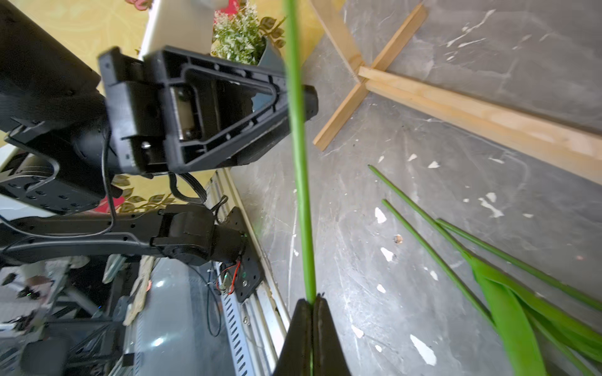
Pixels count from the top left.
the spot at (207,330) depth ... 0.420 m
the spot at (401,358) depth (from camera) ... 0.215 m
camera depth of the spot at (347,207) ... 0.318 m
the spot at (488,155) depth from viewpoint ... 0.231 m
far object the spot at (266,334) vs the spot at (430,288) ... the spot at (266,334)
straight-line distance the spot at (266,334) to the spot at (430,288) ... 0.246 m
